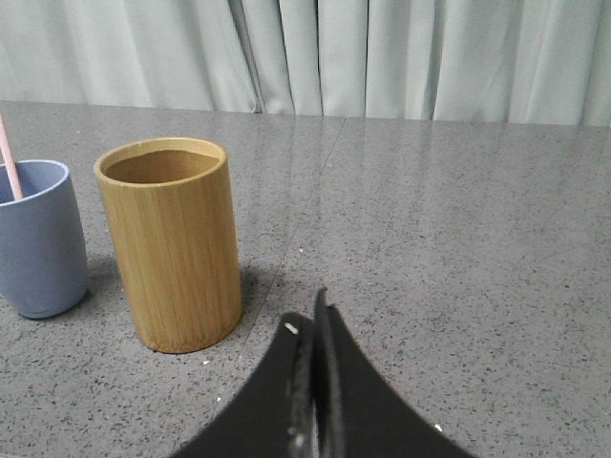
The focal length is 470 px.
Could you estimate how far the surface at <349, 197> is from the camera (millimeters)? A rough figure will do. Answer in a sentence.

Seen from the camera, the surface at <349, 197> lies at a depth of 531 mm.

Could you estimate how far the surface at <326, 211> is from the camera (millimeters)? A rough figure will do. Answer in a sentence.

Seen from the camera, the surface at <326, 211> lies at a depth of 504 mm.

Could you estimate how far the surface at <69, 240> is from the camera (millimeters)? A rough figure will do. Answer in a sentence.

Seen from the camera, the surface at <69, 240> lies at a depth of 349 mm.

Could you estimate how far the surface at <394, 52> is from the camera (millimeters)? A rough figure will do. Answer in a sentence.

Seen from the camera, the surface at <394, 52> lies at a depth of 723 mm.

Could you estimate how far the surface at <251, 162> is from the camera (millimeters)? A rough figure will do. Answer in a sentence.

Seen from the camera, the surface at <251, 162> lies at a depth of 623 mm.

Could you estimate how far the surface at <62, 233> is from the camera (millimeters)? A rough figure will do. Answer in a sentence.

Seen from the camera, the surface at <62, 233> lies at a depth of 341 mm.

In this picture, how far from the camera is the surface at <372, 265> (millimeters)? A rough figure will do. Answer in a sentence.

The range from the camera to the surface at <372, 265> is 415 mm.

